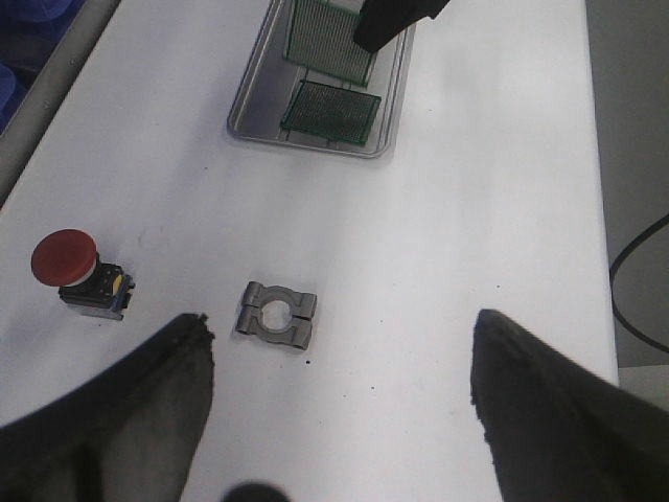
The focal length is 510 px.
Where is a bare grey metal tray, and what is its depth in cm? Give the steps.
Position in the image: (270, 81)
Opposite edges: (248, 65), (402, 98)
Span in the image = √((402 - 248)² + (98 - 65)²) = 157 px
Physical span ≈ 15.1 cm
Depth = focal length × physical span / span in the image = 510 × 15.1 / 157 = 49.1 cm
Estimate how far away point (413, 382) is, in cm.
35.5
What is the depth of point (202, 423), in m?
0.108
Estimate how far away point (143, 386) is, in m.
0.084
